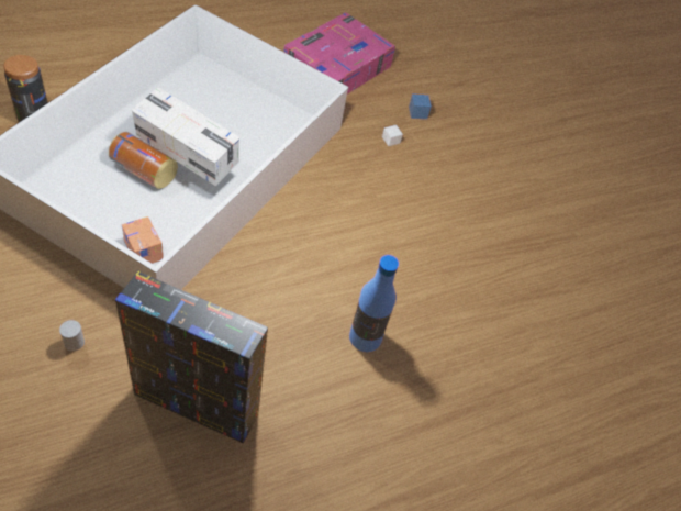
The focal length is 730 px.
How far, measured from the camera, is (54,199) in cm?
141.1

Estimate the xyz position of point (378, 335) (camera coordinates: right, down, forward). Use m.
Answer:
(0.066, 0.140, 1.266)

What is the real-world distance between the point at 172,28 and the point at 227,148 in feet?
1.306

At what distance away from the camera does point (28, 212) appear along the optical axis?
4.350 ft

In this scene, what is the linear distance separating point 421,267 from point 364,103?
472 millimetres

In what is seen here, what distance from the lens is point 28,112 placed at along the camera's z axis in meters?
1.476

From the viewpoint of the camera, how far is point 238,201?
1.353 meters

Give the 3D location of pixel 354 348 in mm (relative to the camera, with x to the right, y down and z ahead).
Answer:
(25, 167, 1306)

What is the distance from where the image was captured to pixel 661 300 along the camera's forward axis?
4.822ft

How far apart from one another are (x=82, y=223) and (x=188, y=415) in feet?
1.203

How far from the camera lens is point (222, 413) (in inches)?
43.99

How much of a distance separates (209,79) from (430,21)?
2.087 feet

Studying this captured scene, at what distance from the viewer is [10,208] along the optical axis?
4.447ft

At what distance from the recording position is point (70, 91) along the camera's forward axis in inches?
55.99

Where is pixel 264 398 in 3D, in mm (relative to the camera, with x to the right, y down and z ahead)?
(-127, 239, 1226)

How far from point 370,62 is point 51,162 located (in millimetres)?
729

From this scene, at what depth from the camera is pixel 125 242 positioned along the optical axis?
1.355 metres
